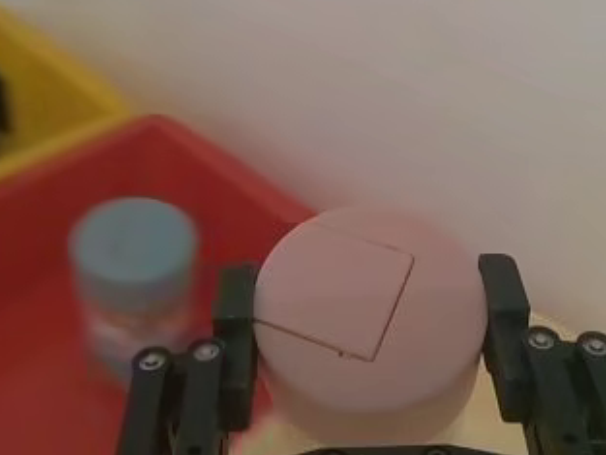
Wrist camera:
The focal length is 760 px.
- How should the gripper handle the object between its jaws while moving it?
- Keep it upright and hold it firmly around its sides without squeezing too hard.
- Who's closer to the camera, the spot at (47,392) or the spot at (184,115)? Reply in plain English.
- Looks like the spot at (47,392).
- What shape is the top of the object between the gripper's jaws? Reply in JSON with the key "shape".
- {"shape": "round"}
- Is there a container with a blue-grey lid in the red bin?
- Yes, a container with a blue-grey lid is in the red bin.
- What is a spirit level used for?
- A spirit level is used to check whether a surface is perfectly horizontal or vertical.
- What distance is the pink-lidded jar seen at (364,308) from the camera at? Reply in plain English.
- Its depth is about 165 millimeters.
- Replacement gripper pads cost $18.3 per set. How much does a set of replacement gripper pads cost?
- A set of replacement gripper pads costs $18.3.
